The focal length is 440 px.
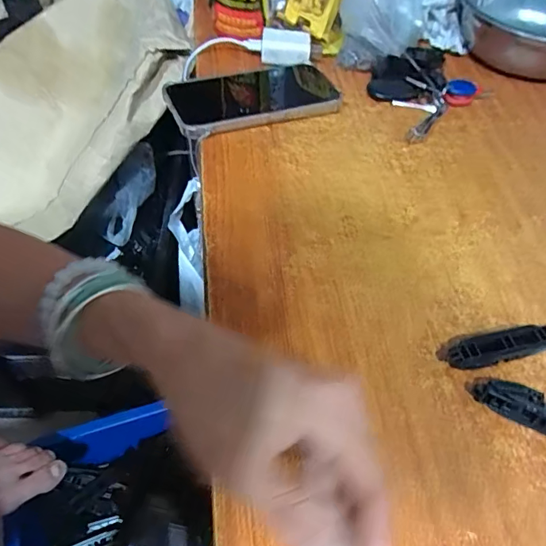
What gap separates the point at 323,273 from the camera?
335 mm

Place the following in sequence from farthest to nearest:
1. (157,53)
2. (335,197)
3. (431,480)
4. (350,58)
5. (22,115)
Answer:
1. (22,115)
2. (157,53)
3. (350,58)
4. (335,197)
5. (431,480)

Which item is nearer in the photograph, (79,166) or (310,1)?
(310,1)

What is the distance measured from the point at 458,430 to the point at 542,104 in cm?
42.9

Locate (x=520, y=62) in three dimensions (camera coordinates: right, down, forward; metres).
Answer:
(0.284, -0.233, 0.535)

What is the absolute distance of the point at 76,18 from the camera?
76.7 cm

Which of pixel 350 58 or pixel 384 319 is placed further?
pixel 350 58

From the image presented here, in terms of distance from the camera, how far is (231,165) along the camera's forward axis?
0.414 metres

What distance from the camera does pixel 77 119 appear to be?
766 millimetres

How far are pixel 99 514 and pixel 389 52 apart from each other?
63.6cm

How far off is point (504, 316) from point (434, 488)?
14.5 centimetres

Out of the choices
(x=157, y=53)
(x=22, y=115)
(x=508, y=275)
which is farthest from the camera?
(x=22, y=115)

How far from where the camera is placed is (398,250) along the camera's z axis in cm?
35.7

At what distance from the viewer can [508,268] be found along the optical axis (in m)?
0.350

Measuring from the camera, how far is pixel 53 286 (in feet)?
0.739

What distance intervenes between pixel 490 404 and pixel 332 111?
1.100ft

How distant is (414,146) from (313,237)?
0.545 feet

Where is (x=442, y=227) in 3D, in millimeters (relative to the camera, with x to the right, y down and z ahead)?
(145, -35, 376)

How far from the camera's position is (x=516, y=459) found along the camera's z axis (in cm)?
24.2

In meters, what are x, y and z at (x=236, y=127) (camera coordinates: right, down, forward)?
(-0.033, -0.132, 0.447)

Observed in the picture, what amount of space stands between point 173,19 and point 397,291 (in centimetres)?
57.1

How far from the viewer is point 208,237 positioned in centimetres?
35.2

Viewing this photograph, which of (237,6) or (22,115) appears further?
(22,115)
